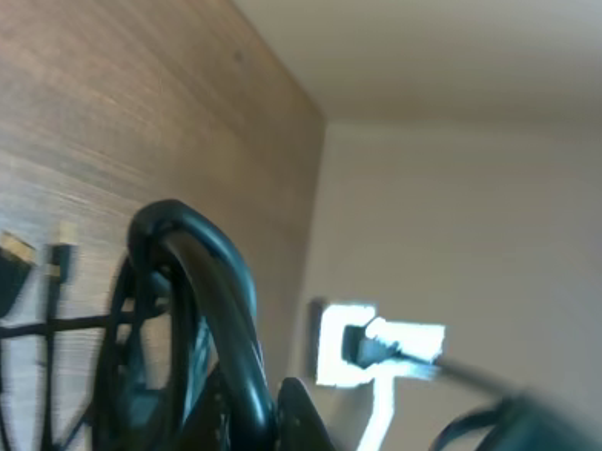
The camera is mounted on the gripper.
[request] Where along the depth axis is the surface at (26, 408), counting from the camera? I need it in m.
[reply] 0.328 meters.
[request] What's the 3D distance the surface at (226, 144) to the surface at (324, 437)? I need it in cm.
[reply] 50.9 centimeters.
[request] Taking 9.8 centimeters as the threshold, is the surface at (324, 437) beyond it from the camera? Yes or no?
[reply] No.
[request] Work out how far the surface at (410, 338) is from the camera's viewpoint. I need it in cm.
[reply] 23.0 centimeters.
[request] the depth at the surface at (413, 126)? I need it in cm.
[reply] 85.8 centimeters.
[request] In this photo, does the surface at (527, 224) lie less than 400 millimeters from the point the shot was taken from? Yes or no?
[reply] No.
